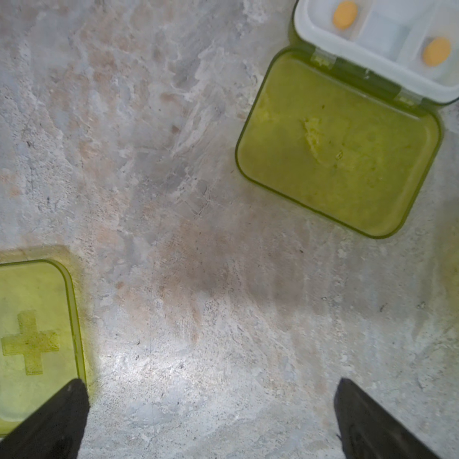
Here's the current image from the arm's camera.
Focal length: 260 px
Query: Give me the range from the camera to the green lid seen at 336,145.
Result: 14.9cm
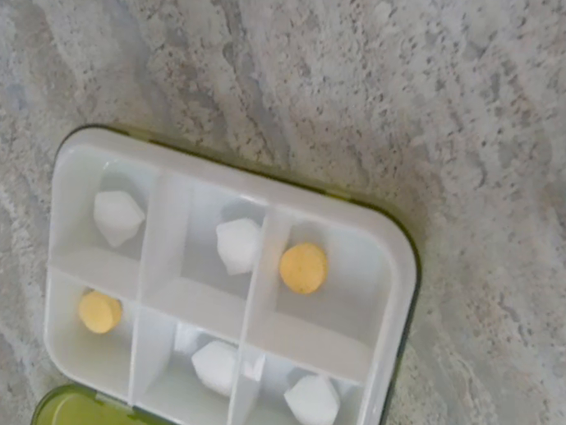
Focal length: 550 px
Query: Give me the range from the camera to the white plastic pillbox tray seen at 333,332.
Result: 14.5cm
